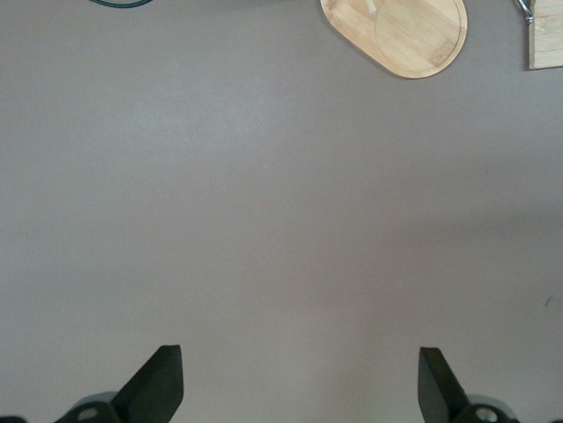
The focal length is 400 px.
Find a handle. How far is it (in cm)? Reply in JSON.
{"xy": [528, 14], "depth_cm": 55.2}
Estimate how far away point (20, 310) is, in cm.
68.8
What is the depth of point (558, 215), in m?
0.615
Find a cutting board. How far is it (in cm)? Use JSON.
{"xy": [416, 34], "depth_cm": 56.3}
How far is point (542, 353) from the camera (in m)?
0.662
